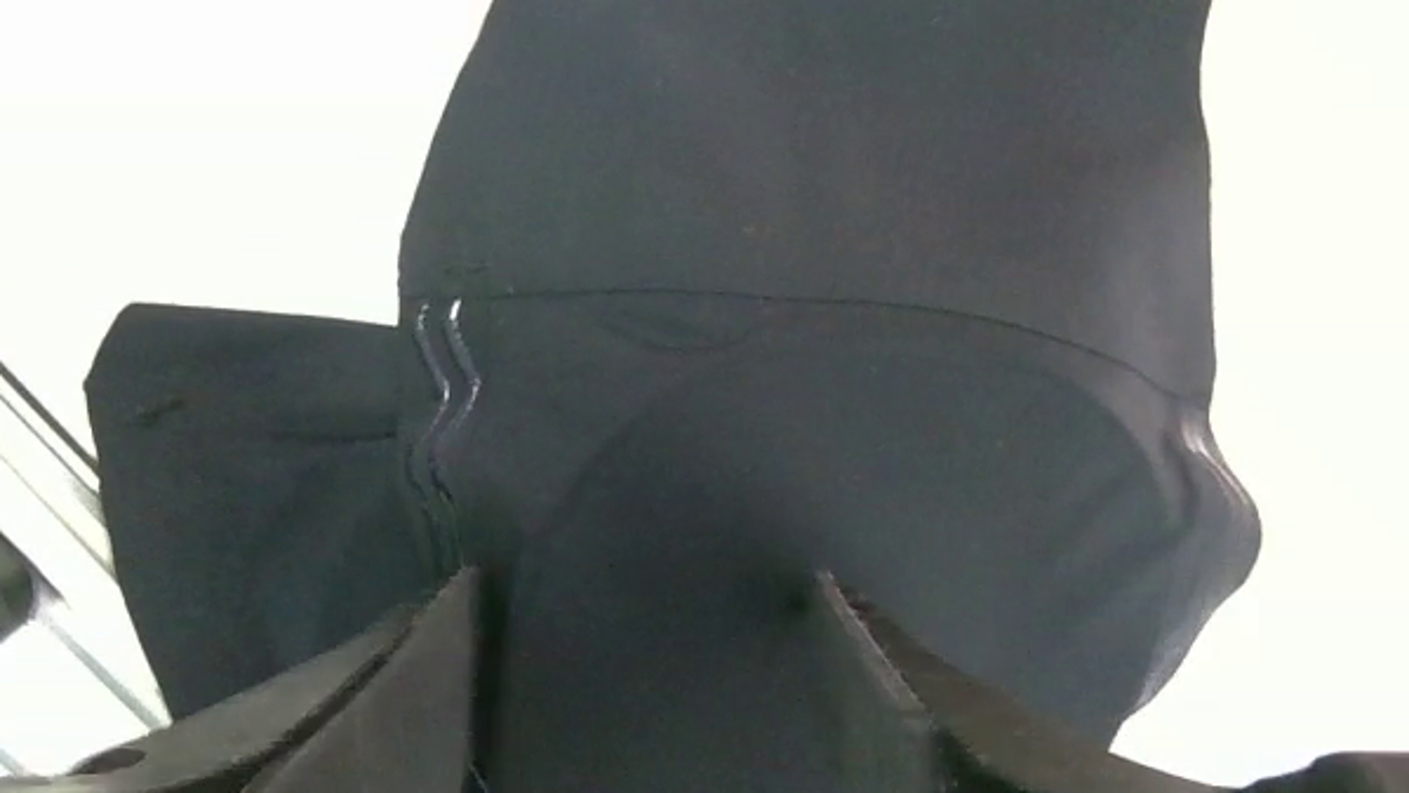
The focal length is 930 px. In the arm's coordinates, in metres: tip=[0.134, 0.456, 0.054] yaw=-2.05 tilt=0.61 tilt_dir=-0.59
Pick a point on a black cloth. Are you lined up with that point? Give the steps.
Black cloth: at (805, 250)
Spot straight below the gripper: (639, 567)
Error right in the image ≈ 0.030 m
Error up in the image ≈ 0.053 m
Image right, in the arm's axes = (cos(yaw), sin(yaw)) = (cos(-2.05), sin(-2.05)) = (-0.461, -0.887)
Image up, in the arm's axes = (-sin(yaw), cos(yaw)) = (0.887, -0.461)
Move = error right × image right + error up × image up = 0.030 × (-0.461, -0.887) + 0.053 × (0.887, -0.461) = (0.033, -0.051) m
Goal = tip + move = (0.134, 0.456) + (0.033, -0.051) = (0.167, 0.405) m
Distance to move = √(0.033² + (-0.051)²) = 0.061 m
Lined up (within 0.02 m)? 0.061 ≥ 0.02, so no
